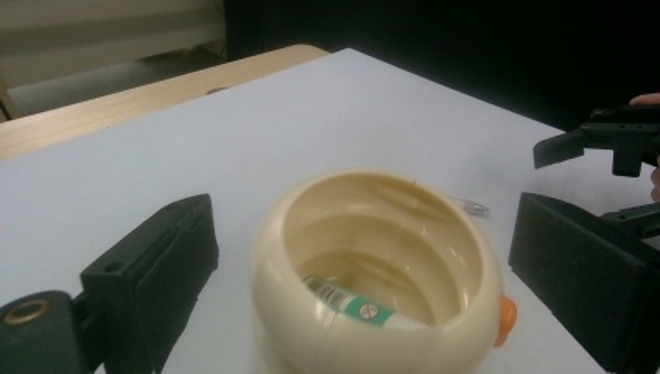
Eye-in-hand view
**Question:** Tell me how far into the scene the spot at pixel (232, 111) sits, measured from the camera. Answer in a sentence.
**Answer:** The spot at pixel (232, 111) lies at roughly 373 mm from the camera.

**Question:** Tell me how far into the scene the spot at pixel (344, 165) sits, measured from the camera. Answer in a sentence.
**Answer:** The spot at pixel (344, 165) lies at roughly 326 mm from the camera.

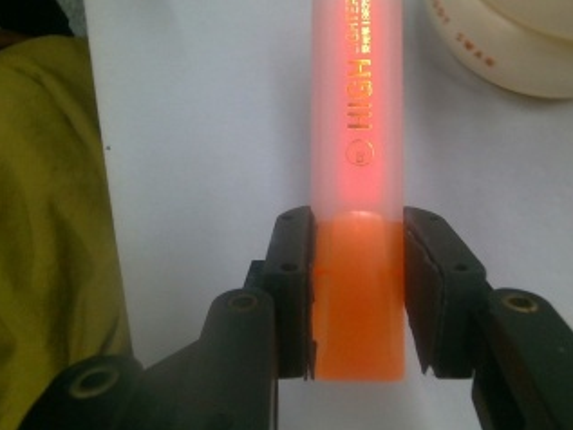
**Question:** Tell me how far into the scene the spot at pixel (203, 199) sits, measured from the camera. Answer in a sentence.
**Answer:** The spot at pixel (203, 199) lies at roughly 162 mm from the camera.

**Question:** Tell me how far into the scene the spot at pixel (570, 129) sits, measured from the camera. Answer in a sentence.
**Answer:** The spot at pixel (570, 129) lies at roughly 146 mm from the camera.

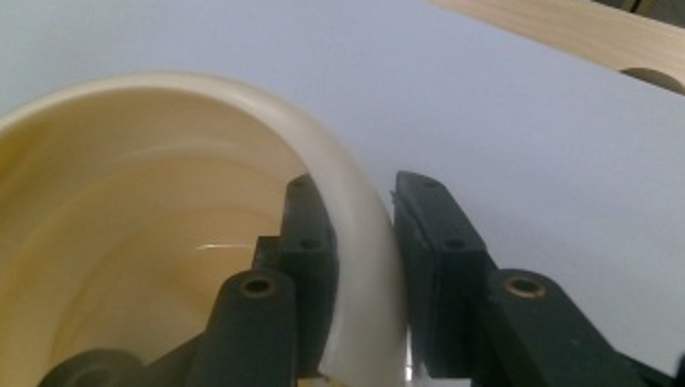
**Question:** Tell me how far into the scene the spot at pixel (436, 237) sits, measured from the camera. Answer in a sentence.
**Answer:** The spot at pixel (436, 237) lies at roughly 78 mm from the camera.

**Question:** Tell me how far into the scene the spot at pixel (154, 226) sits, measured from the camera. Answer in a sentence.
**Answer:** The spot at pixel (154, 226) lies at roughly 165 mm from the camera.

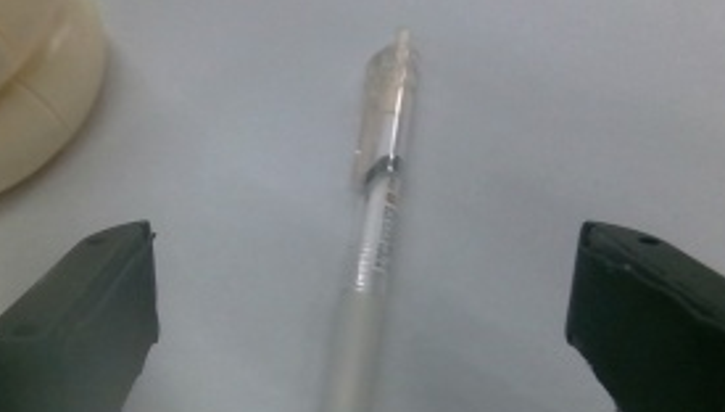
**Question:** Tell me how far into the scene the spot at pixel (365, 270) sits, measured from the camera. Answer in a sentence.
**Answer:** The spot at pixel (365, 270) lies at roughly 149 mm from the camera.

**Question:** Tell me how far into the scene the spot at pixel (668, 349) sits, measured from the camera. Answer in a sentence.
**Answer:** The spot at pixel (668, 349) lies at roughly 78 mm from the camera.

